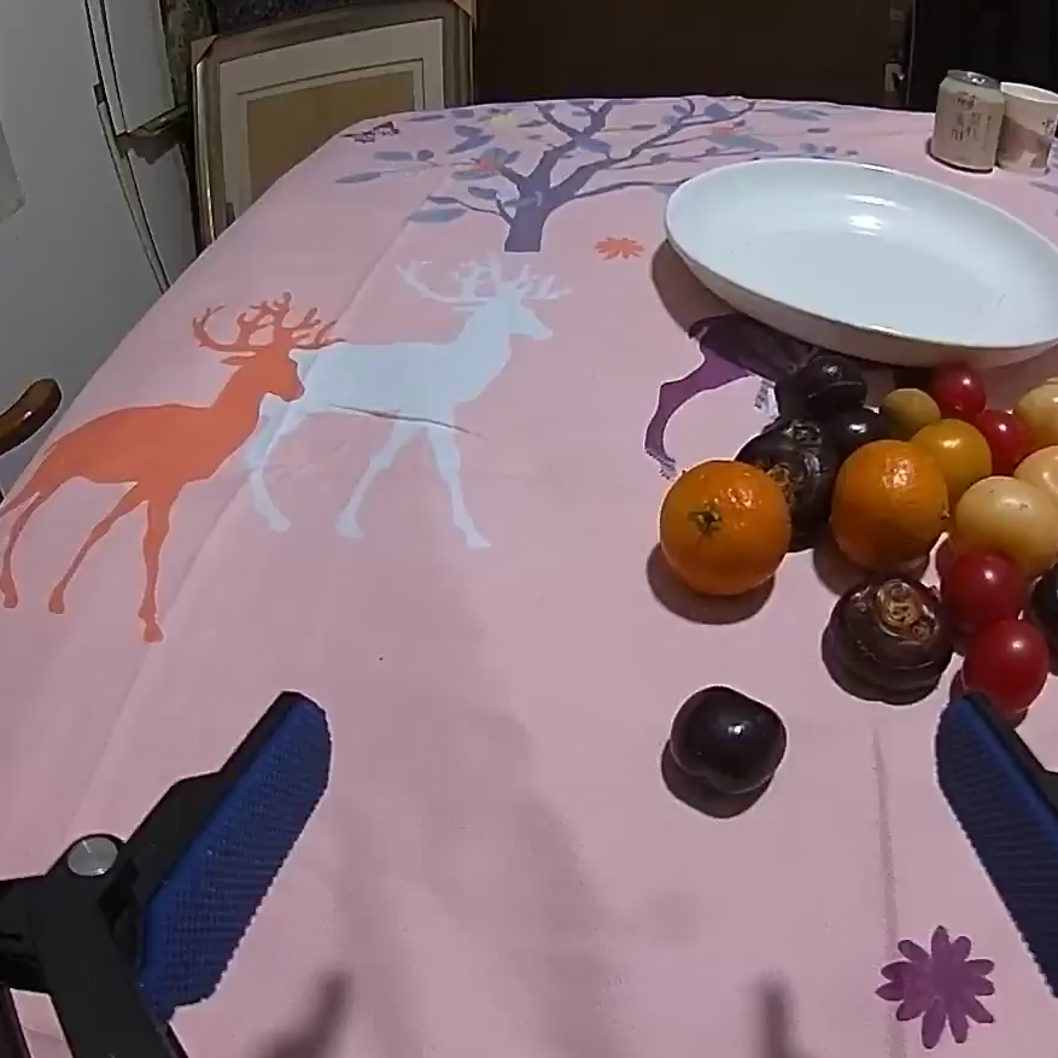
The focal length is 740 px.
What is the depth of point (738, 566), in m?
0.24
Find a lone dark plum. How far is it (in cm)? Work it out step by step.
Pixel: (726, 747)
Edges: (703, 787), (748, 697)
Size in pixels = √((748 − 703)² + (787 − 697)²) = 101 px
Real size ≈ 2.8 cm
Depth = focal length × real size / size in pixels = 740 × 2.8 / 101 = 20.5 cm
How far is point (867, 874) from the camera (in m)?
0.18
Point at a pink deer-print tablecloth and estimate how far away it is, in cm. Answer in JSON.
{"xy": [426, 858], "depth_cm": 18.5}
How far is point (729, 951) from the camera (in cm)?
16.6
